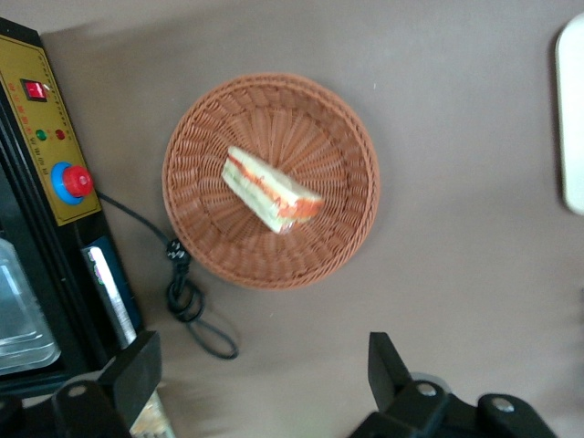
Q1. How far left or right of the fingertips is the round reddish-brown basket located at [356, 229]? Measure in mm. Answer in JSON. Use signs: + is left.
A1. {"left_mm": -100}

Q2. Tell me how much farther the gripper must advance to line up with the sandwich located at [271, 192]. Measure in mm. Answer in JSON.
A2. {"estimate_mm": 278}

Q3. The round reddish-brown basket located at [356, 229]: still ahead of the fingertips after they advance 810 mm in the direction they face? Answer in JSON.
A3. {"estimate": false}

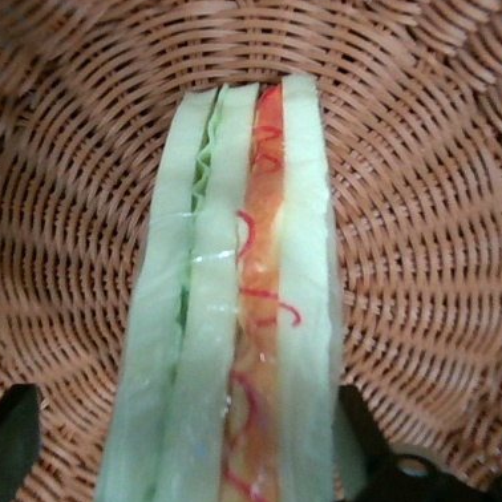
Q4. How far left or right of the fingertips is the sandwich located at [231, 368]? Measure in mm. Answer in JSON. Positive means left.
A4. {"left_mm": -13}

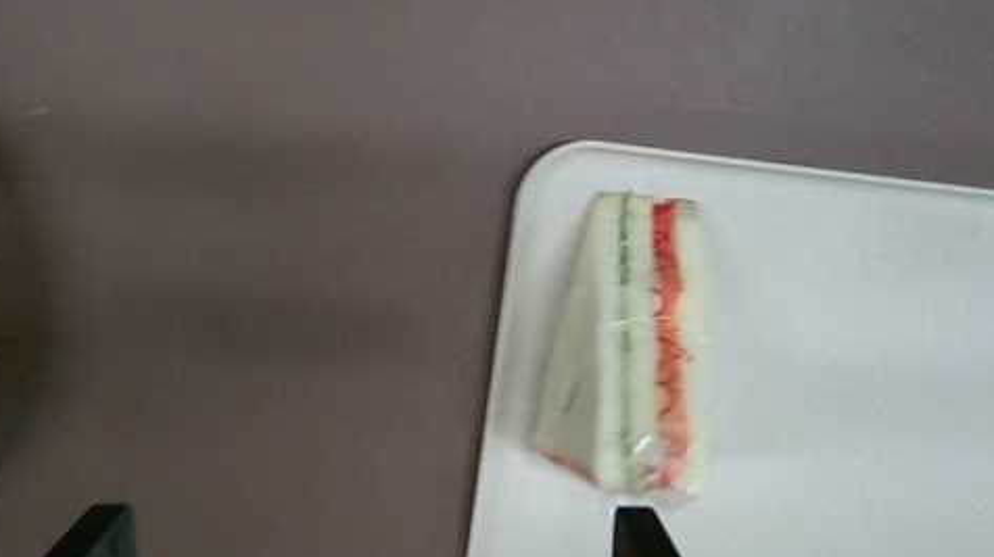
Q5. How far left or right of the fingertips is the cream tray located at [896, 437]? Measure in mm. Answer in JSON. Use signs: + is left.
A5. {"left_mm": -254}

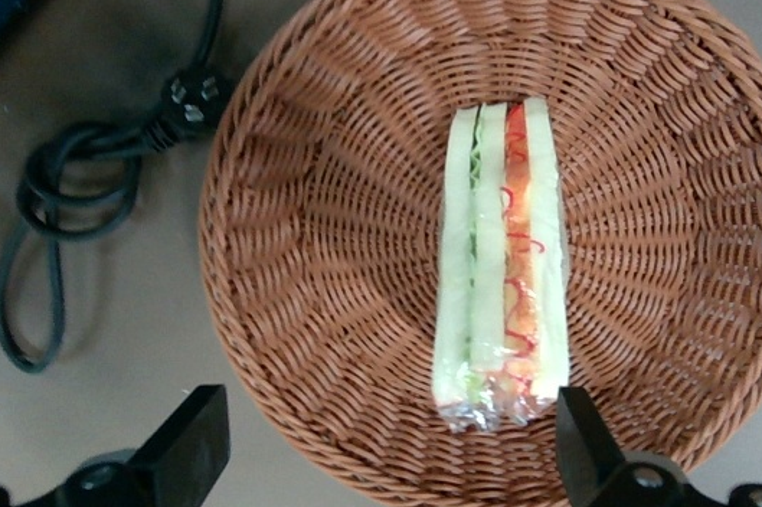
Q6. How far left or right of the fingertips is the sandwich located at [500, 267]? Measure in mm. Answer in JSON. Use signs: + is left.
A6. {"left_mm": -37}

